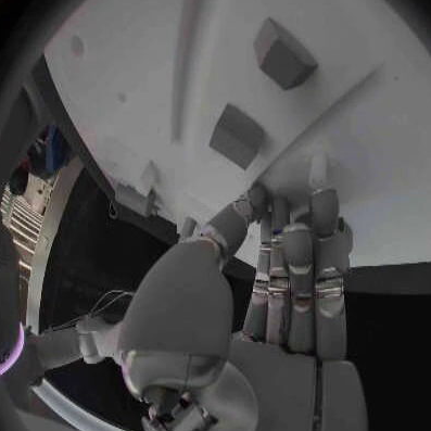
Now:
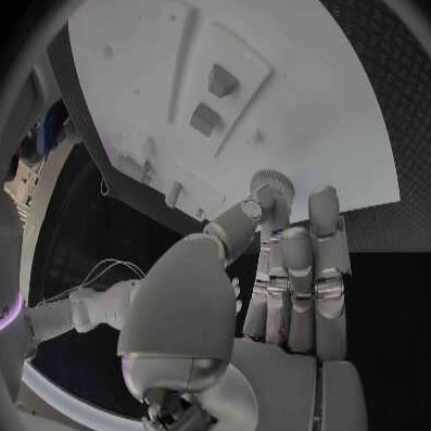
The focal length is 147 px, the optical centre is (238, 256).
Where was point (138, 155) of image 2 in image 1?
[139, 185]
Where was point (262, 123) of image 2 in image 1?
[334, 150]
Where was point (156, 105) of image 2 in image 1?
[153, 116]
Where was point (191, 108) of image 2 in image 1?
[212, 117]
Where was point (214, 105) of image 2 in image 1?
[255, 111]
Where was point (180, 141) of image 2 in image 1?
[193, 169]
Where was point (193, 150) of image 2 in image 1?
[213, 181]
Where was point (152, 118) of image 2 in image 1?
[150, 137]
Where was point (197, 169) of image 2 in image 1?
[217, 205]
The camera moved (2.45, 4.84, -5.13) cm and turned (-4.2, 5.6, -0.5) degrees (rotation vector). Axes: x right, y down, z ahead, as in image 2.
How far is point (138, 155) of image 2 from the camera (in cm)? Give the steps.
Same point in image 1: (139, 185)
Lens distortion: too large to triangulate
Depth by eye ≈ 18.2 cm
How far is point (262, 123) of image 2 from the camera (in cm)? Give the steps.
Same point in image 1: (334, 150)
Lens distortion: too large to triangulate
Depth by eye ≈ 11.4 cm
